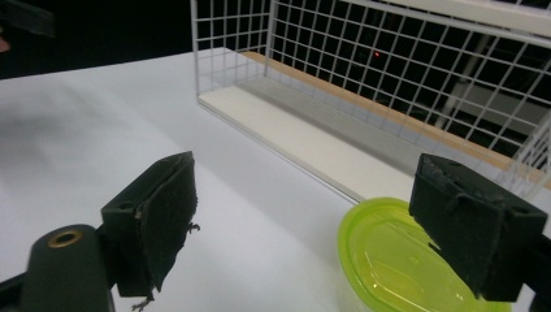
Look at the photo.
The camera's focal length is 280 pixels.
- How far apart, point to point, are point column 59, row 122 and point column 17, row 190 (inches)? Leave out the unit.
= 4.9
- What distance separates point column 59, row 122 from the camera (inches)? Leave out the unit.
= 14.1
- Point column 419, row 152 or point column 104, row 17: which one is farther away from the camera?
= point column 104, row 17
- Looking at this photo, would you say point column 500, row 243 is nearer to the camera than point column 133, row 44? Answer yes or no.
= Yes.
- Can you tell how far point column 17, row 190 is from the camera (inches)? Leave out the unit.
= 10.3
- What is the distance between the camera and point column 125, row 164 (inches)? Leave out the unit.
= 12.3
